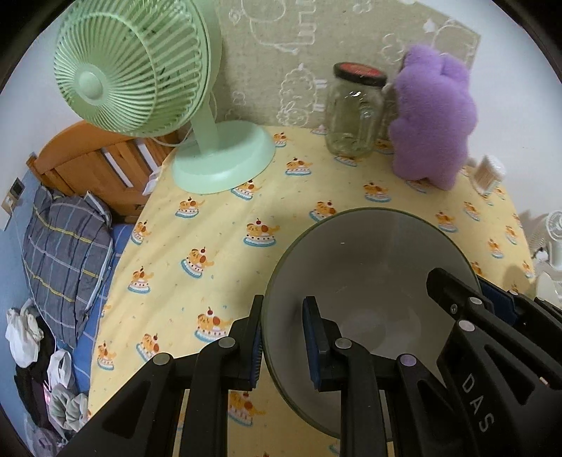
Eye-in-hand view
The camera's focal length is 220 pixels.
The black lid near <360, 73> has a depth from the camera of 18.6 centimeters.
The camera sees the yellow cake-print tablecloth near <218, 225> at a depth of 25.5 centimeters.
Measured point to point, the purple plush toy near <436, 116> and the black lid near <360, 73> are 11.3 centimeters apart.
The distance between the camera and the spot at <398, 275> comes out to 14.0 centimeters.
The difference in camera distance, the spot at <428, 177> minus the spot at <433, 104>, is 8.0 centimeters.
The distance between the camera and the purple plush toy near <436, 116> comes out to 19.1 centimeters.
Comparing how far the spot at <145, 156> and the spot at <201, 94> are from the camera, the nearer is the spot at <201, 94>.
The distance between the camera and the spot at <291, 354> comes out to 10.3 centimeters.
